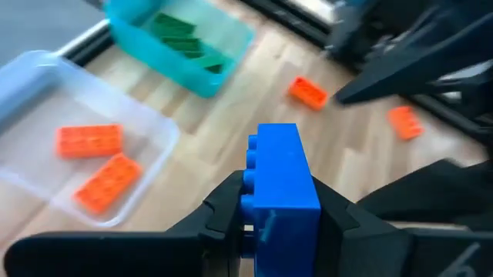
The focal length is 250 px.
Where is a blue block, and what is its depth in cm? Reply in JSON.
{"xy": [286, 205], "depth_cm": 7.2}
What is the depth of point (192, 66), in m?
0.339
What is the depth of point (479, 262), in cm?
3.7
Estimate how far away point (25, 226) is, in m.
0.252
